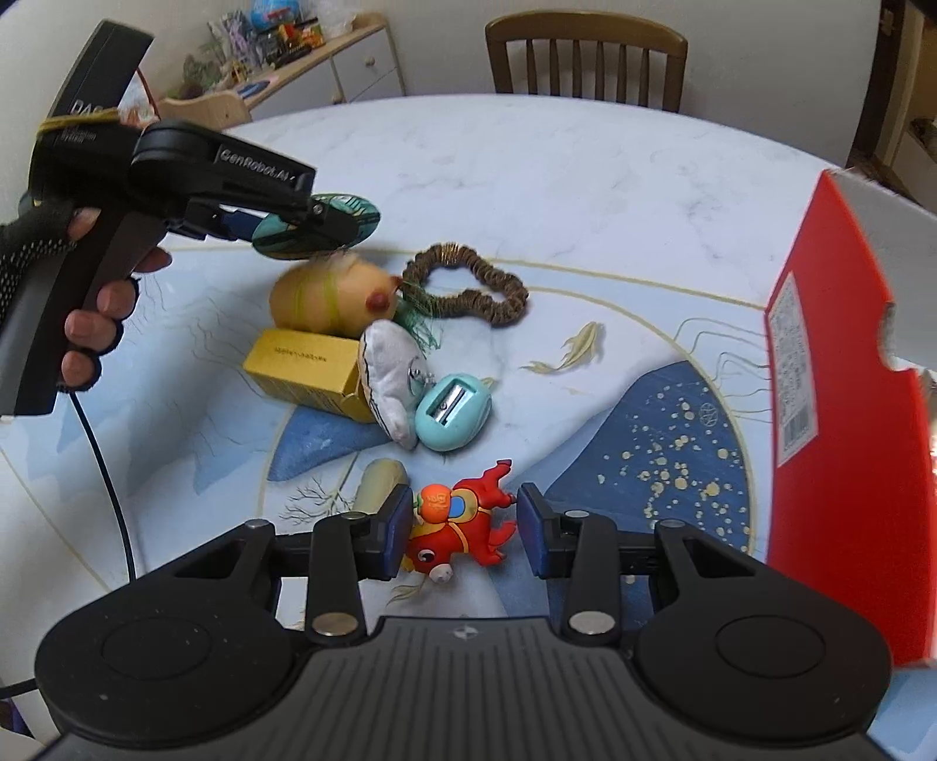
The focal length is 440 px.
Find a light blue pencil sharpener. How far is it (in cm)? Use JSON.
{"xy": [454, 410], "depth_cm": 20.0}
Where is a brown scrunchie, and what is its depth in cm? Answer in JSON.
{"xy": [444, 254], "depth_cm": 27.2}
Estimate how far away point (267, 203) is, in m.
0.175
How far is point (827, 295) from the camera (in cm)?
13.9
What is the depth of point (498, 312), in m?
0.242
